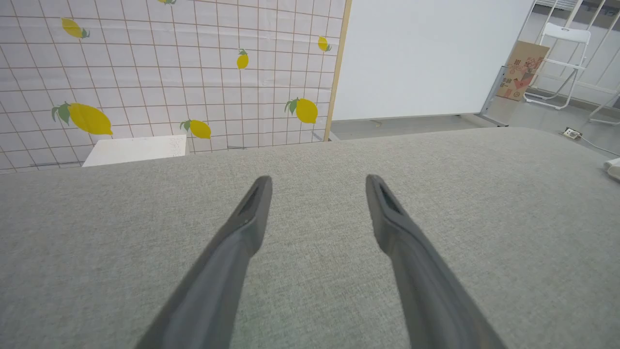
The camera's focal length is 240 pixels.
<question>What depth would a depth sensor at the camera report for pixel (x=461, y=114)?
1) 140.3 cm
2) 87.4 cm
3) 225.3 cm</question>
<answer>1)</answer>
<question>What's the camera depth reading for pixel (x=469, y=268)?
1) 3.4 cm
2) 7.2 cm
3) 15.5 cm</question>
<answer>3)</answer>
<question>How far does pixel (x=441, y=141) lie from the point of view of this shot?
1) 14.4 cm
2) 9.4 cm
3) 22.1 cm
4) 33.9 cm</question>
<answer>4)</answer>
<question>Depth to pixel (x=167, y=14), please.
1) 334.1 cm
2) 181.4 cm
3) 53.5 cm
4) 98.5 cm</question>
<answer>3)</answer>
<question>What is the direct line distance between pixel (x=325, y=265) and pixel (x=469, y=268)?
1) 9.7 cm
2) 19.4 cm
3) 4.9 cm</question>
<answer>1)</answer>
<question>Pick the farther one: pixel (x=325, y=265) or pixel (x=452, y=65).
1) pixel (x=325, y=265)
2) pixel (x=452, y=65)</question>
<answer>2)</answer>
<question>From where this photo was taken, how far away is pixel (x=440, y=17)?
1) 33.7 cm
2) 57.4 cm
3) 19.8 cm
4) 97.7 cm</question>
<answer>4)</answer>
